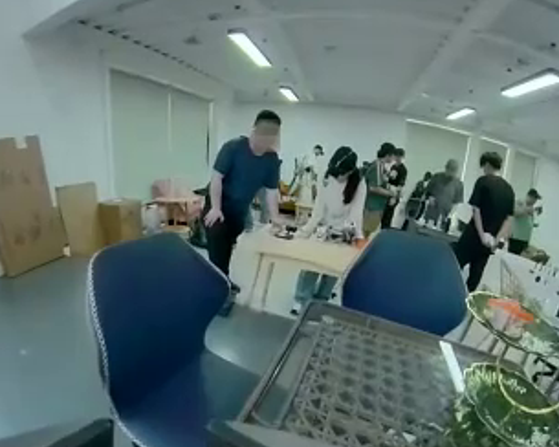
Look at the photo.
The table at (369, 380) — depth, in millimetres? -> The table at (369, 380) lies at roughly 525 millimetres from the camera.
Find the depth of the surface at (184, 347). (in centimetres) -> Measured from the camera, the surface at (184, 347) is 69.7 centimetres away.
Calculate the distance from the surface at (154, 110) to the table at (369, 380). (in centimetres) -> A straight line from the surface at (154, 110) to the table at (369, 380) would be 494.1 centimetres long.
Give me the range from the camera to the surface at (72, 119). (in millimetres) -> The surface at (72, 119) is at a depth of 2640 millimetres.
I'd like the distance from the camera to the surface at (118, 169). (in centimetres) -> The surface at (118, 169) is at a depth of 357.6 centimetres.
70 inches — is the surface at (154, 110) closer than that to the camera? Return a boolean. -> false
